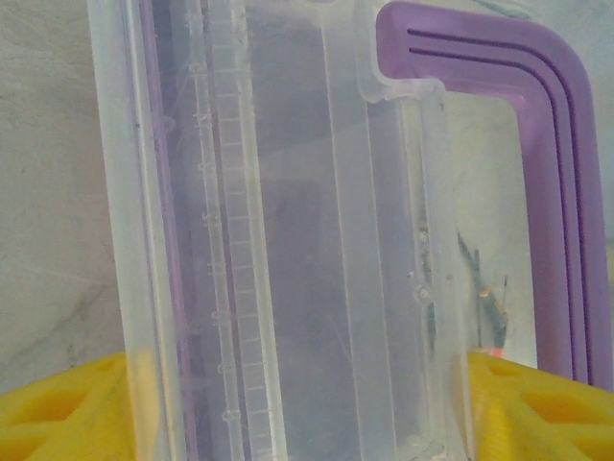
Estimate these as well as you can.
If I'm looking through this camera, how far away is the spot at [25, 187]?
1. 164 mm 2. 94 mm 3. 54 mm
1
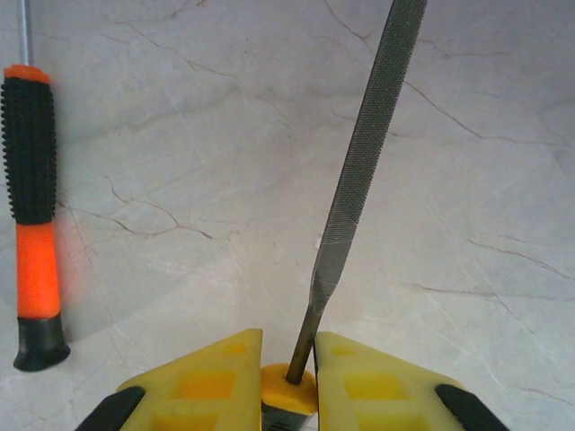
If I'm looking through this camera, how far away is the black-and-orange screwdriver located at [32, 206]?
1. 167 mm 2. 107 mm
2
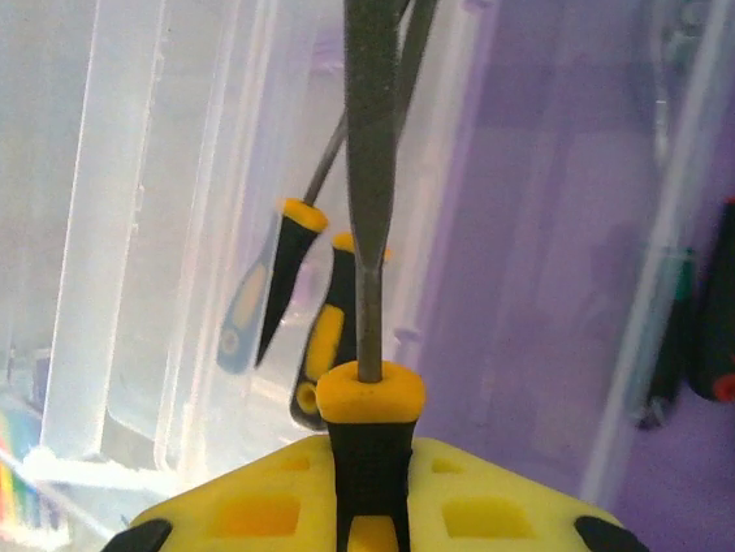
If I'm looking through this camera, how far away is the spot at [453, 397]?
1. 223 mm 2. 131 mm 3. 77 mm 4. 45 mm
1
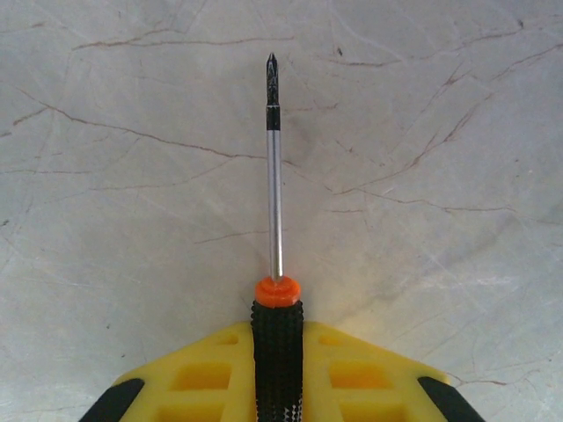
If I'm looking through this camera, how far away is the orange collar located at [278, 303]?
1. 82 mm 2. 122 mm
1
